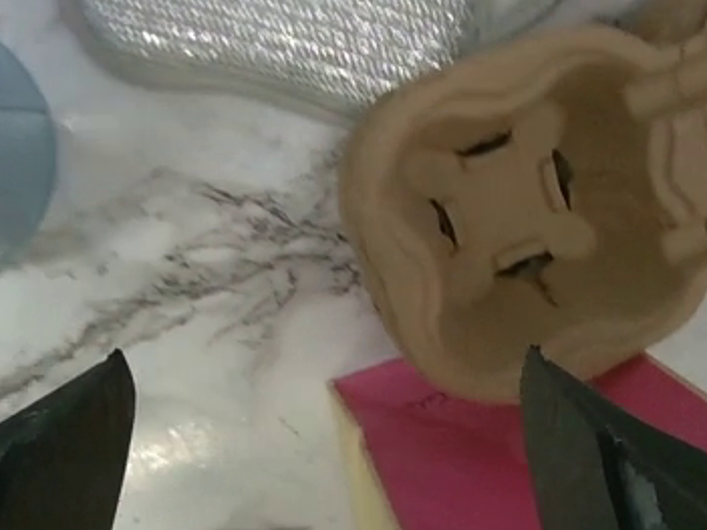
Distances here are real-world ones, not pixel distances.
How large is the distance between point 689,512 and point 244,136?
256 millimetres

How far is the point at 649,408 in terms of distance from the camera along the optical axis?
0.778 ft

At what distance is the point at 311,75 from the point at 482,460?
15.0cm

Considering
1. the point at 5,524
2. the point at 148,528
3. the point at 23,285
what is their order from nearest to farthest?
the point at 5,524
the point at 23,285
the point at 148,528

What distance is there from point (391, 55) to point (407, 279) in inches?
3.95

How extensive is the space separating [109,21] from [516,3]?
154 mm

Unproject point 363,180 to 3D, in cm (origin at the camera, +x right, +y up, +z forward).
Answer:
(0.3, 2.4, 22.7)

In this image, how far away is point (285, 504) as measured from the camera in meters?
0.34

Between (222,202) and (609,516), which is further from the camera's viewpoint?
(222,202)

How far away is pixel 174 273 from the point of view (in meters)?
0.32

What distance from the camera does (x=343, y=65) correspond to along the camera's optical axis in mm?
292

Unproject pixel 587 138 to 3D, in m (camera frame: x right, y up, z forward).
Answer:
(0.077, 0.042, 0.261)

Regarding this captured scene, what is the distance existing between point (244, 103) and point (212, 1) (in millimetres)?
41

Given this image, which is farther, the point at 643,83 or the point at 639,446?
the point at 643,83

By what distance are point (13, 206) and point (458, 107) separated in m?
0.15

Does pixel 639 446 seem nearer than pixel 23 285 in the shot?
Yes

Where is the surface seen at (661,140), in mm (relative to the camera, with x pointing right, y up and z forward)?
(92, 37, 236)

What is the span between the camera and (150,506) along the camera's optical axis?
33.1 centimetres

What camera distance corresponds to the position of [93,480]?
0.412ft

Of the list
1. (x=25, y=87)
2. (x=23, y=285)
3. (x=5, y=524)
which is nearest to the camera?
(x=5, y=524)

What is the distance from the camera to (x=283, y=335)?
1.066ft

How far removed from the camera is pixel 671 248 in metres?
0.25

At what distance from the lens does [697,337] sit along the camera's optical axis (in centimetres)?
34.5
